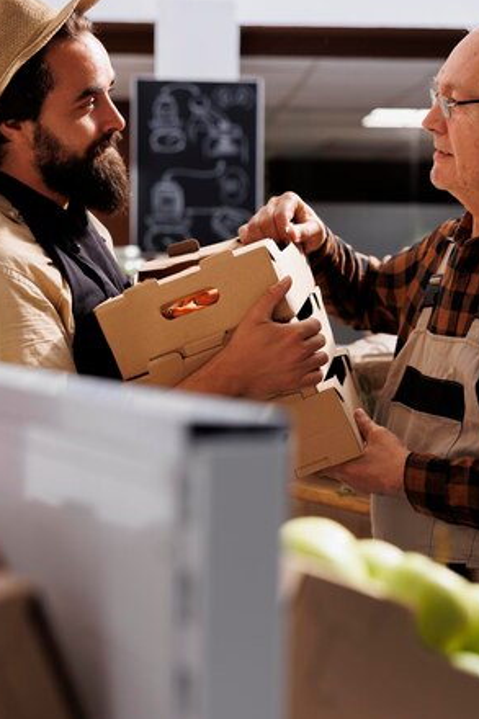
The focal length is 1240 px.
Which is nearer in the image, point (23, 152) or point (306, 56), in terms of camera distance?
point (23, 152)

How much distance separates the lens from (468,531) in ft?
7.19

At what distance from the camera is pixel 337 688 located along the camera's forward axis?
1.02 metres

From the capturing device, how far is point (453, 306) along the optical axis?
228 centimetres

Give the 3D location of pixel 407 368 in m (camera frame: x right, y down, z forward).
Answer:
(0.32, 0.02, 2.35)

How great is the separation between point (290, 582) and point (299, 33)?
6021 millimetres

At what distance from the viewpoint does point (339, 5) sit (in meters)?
6.67

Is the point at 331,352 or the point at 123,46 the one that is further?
the point at 123,46

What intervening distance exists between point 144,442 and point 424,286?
179 centimetres

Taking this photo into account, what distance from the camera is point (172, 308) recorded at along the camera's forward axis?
204 centimetres

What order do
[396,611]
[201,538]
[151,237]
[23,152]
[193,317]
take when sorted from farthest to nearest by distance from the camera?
[151,237] > [23,152] > [193,317] > [396,611] > [201,538]

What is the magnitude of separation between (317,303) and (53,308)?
0.54 m

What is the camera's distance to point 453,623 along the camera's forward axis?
1067 mm

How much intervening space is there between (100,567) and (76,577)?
0.16 ft

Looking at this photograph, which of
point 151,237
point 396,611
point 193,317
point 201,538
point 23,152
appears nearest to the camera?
point 201,538

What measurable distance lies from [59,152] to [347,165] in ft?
22.2

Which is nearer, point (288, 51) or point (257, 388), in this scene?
point (257, 388)

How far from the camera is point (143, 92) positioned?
6.34 meters

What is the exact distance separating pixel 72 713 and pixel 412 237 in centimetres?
821

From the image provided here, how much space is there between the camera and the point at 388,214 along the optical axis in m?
8.98

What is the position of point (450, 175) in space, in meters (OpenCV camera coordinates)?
(0.40, -0.35, 2.35)

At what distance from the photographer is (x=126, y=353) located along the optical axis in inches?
80.8

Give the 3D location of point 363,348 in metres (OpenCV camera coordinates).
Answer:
(0.28, -0.02, 2.84)
